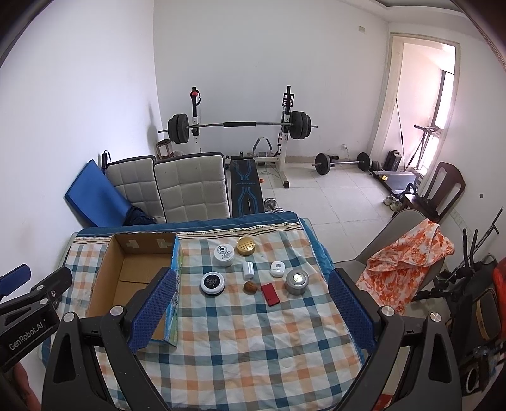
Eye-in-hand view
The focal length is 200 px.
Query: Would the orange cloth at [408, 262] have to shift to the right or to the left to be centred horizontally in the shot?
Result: Left.
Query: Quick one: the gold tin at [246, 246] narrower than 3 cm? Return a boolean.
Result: False
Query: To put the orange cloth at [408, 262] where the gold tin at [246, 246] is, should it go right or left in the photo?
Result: Left.
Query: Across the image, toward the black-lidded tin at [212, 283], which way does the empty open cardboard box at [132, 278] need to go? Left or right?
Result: Right.
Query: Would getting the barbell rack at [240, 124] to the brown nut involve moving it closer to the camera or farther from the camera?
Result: Closer.
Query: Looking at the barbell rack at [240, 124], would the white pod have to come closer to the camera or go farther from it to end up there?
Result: Farther.
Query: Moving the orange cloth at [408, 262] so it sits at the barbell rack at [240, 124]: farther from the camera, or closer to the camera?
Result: Farther.
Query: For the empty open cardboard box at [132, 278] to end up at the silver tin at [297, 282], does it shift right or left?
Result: Right.
